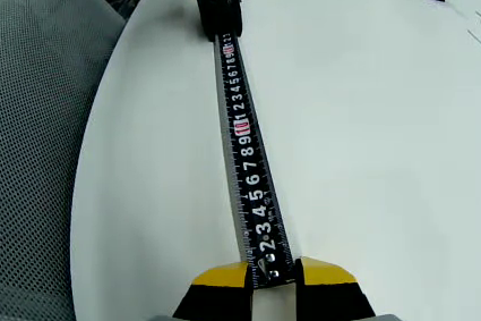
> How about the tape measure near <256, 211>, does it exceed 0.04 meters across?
Nope
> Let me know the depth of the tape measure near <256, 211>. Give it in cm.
The camera is 13.5 centimeters from the tape measure near <256, 211>.
